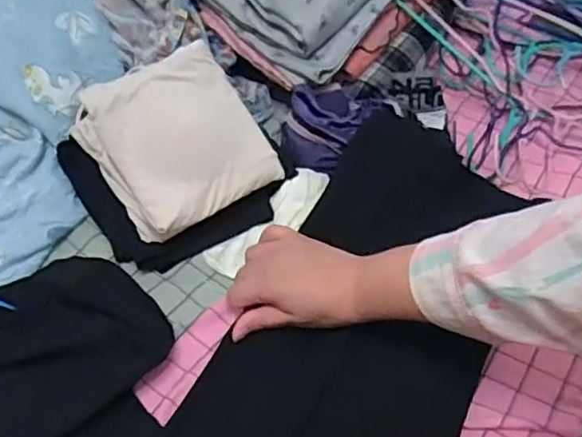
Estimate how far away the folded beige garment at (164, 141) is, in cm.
61.8
